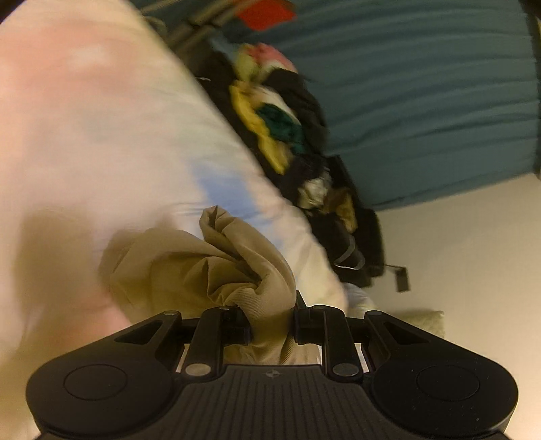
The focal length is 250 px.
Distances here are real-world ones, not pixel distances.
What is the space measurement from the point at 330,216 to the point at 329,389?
1.21m

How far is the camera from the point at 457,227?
1.48m

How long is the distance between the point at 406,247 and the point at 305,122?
1177mm

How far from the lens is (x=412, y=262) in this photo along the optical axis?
1.56 meters

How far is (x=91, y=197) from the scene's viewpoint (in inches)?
10.14

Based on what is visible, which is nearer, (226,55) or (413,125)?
(226,55)

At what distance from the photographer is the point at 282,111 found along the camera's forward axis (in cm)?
100.9

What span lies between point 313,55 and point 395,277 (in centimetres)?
149.5

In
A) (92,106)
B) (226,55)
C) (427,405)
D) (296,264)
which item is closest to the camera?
(427,405)

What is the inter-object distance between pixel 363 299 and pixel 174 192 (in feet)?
3.02

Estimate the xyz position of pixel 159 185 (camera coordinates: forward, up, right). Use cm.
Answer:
(35.9, 7.6, -17.5)

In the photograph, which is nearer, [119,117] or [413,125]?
[119,117]

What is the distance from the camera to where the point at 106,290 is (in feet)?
0.81

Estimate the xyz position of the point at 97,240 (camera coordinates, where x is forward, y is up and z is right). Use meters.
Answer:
(0.256, -0.007, -0.215)

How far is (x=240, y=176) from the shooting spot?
52.0 centimetres

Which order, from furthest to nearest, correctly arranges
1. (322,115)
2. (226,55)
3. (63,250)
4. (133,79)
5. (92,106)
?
(322,115) → (226,55) → (133,79) → (92,106) → (63,250)

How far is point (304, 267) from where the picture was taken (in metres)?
0.67

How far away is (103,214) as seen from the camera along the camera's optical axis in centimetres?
27.0

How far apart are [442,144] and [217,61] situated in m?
1.50

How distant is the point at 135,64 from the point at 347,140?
1.46 metres

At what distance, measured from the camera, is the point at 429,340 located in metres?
0.07

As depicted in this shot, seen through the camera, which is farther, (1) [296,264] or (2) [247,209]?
(1) [296,264]

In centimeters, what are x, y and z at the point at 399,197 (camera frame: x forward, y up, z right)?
(181.9, 29.1, 100.6)
